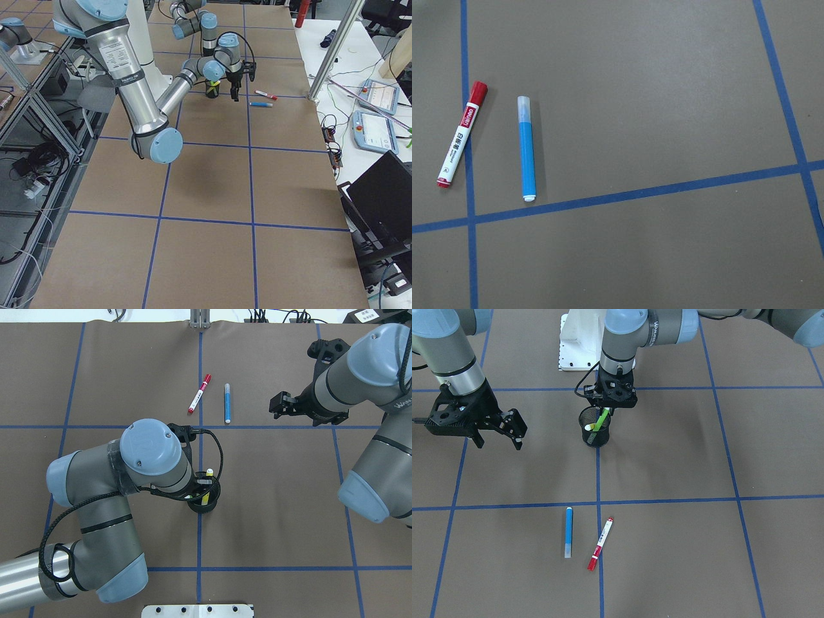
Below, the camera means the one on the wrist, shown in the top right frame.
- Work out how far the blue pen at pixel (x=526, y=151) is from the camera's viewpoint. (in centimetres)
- It's 36.4 cm away.
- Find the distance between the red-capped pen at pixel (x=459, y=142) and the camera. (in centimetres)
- Roughly 37.9 cm.
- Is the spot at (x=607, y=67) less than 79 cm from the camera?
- Yes.
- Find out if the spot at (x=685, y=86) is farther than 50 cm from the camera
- No.
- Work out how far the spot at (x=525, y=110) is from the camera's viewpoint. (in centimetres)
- Roughly 37.7 cm from the viewpoint.
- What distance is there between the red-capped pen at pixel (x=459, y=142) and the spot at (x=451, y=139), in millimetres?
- About 27 mm apart.
